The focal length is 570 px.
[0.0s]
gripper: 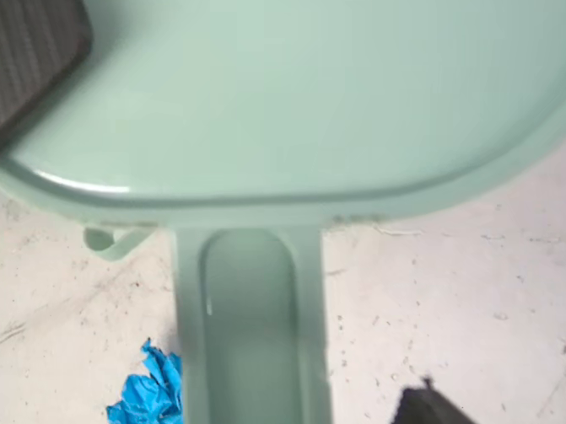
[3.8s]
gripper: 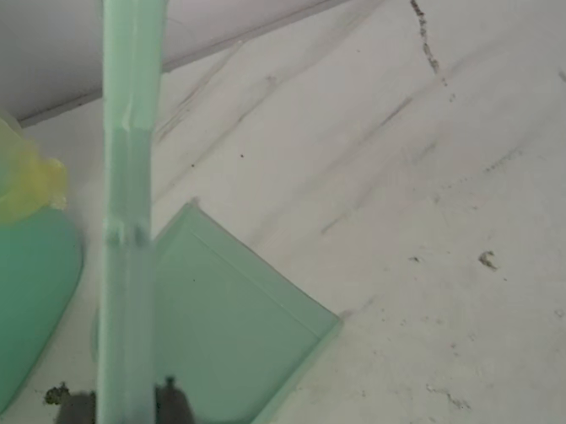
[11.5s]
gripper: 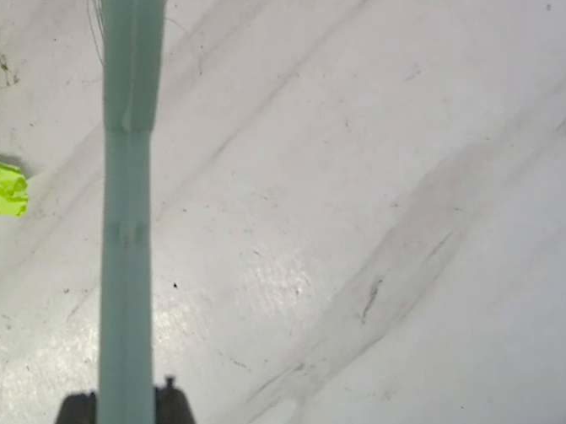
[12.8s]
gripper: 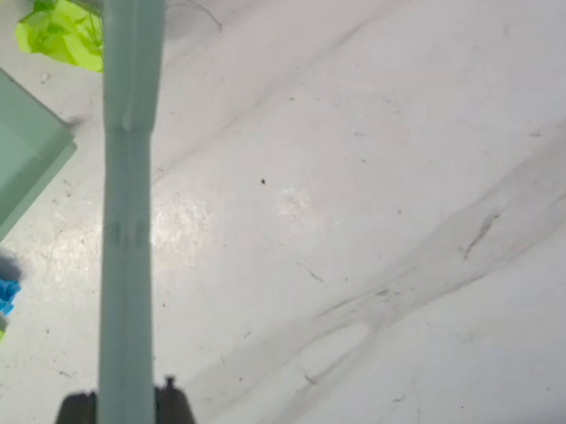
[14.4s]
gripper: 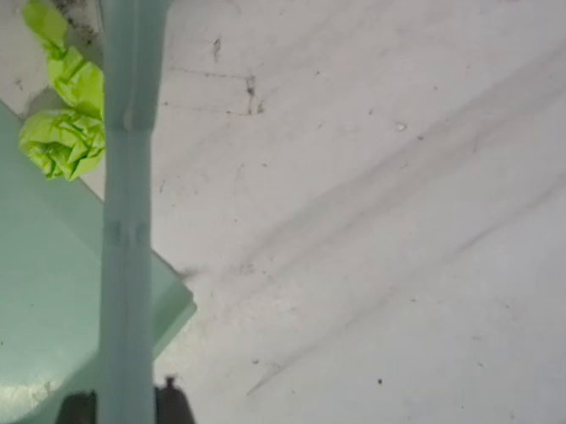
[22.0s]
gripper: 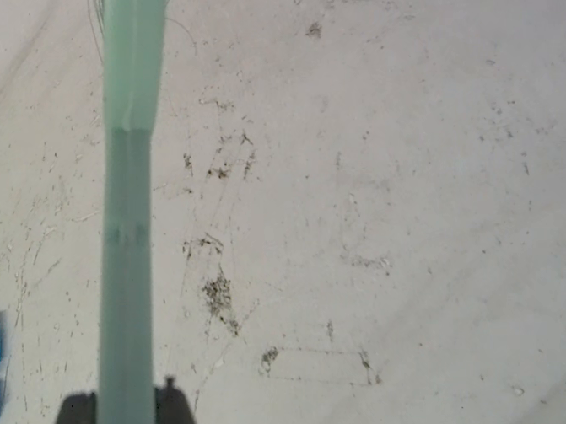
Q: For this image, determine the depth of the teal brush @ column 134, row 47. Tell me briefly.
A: Roughly 85 millimetres.
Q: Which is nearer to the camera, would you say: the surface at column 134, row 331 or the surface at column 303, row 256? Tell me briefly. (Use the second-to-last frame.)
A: Should be the surface at column 134, row 331.
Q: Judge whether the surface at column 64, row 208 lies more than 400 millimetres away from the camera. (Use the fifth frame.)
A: No
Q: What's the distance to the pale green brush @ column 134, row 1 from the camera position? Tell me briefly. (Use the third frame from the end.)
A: 78 millimetres or so.
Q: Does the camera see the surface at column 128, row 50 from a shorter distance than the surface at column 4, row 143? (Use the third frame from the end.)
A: Yes
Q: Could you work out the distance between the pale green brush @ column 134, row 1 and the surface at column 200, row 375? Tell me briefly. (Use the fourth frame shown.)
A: 206 millimetres or so.
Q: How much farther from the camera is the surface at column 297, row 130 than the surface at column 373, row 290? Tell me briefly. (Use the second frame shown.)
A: About 65 millimetres further away.
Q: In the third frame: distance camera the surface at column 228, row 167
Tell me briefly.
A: 252 millimetres.
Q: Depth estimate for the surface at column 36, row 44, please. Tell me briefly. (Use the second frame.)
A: Roughly 523 millimetres.
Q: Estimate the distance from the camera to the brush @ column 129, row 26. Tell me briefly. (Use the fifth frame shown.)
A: 82 millimetres from the camera.
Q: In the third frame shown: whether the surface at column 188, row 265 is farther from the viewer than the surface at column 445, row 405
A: No
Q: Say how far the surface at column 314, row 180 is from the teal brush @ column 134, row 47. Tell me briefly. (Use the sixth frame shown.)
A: I get 221 millimetres.
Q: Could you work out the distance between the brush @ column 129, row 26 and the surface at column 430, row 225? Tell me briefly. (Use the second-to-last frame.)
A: They're about 175 millimetres apart.
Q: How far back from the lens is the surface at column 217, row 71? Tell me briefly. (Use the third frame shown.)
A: Close to 240 millimetres.
